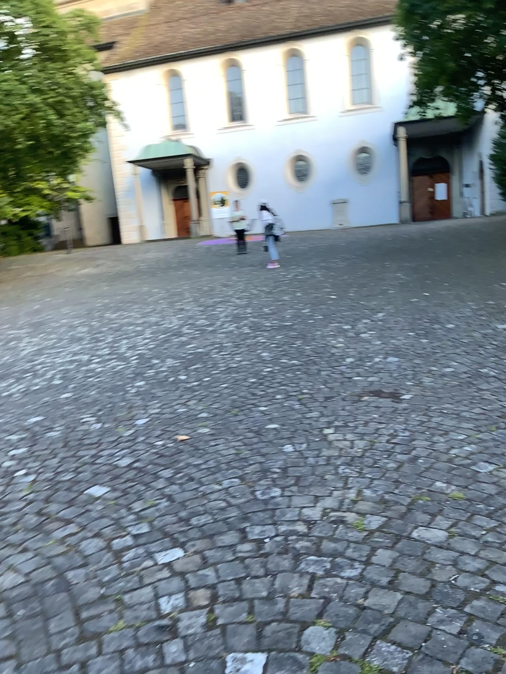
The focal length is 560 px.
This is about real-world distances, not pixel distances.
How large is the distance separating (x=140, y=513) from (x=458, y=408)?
194cm

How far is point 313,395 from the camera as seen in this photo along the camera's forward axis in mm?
3887

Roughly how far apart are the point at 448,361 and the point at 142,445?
2445 mm

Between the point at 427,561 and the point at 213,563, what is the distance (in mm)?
693

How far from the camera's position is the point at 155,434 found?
3.37 meters

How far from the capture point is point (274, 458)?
2809 mm

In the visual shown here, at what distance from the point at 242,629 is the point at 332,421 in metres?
1.84

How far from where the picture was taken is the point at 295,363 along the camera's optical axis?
15.8ft

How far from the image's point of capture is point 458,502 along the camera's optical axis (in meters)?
2.15

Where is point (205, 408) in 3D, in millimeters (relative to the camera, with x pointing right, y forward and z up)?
(-313, 3818, -532)

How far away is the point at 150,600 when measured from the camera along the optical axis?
67.8 inches

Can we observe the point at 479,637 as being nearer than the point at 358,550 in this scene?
Yes

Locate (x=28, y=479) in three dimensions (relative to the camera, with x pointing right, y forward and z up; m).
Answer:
(-1.12, 2.83, -0.75)

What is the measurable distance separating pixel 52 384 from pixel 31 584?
3273mm

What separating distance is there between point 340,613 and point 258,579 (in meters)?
0.30

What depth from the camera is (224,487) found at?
2.51m

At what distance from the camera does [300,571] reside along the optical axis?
1797mm

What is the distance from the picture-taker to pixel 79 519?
2.33 meters

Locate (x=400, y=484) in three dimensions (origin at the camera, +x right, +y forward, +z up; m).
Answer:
(0.62, 2.37, -0.65)
